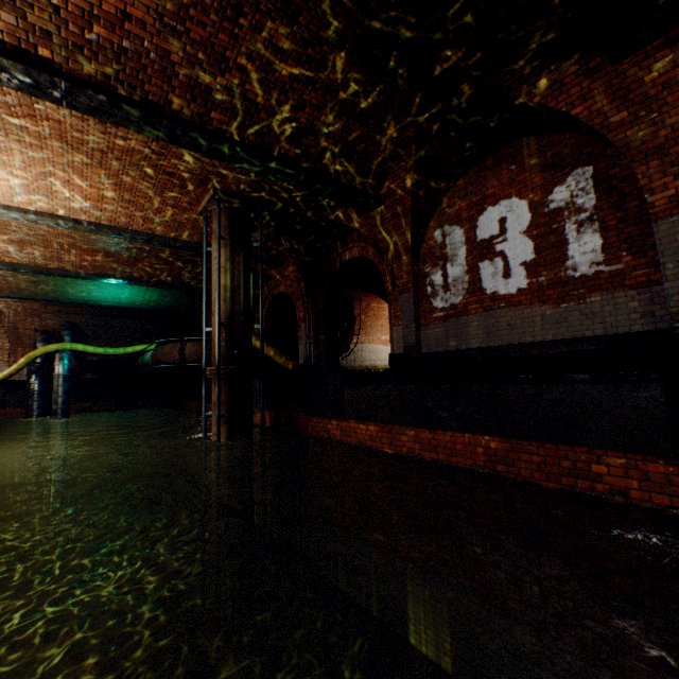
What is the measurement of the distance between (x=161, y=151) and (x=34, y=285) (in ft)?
42.8

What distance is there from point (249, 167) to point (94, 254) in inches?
334

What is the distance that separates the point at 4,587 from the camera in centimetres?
960

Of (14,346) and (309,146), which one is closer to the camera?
(309,146)

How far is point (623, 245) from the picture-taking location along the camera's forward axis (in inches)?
212

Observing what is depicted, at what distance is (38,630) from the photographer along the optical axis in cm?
758

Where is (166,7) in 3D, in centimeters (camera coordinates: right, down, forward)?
(-211, -404, 414)

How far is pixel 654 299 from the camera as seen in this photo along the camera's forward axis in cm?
507

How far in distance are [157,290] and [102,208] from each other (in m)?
8.82

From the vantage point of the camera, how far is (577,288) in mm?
5863

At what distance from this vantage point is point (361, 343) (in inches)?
811

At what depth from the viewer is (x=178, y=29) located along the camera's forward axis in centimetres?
437

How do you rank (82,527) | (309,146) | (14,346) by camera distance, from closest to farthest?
(309,146) < (82,527) < (14,346)

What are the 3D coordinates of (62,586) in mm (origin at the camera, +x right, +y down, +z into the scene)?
(-7814, 6948, 9562)

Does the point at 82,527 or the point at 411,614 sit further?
the point at 82,527

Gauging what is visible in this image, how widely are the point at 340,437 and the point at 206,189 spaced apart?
661 centimetres

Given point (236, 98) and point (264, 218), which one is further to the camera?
point (264, 218)

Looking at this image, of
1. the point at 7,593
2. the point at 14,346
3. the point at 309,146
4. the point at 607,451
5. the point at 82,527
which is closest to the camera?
the point at 607,451

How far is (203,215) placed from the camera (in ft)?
30.1

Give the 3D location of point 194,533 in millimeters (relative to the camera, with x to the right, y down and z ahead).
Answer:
(-4925, 6585, 11547)

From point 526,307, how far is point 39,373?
21205mm

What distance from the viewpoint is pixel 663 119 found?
470 cm

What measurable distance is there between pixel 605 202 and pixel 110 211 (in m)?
10.7
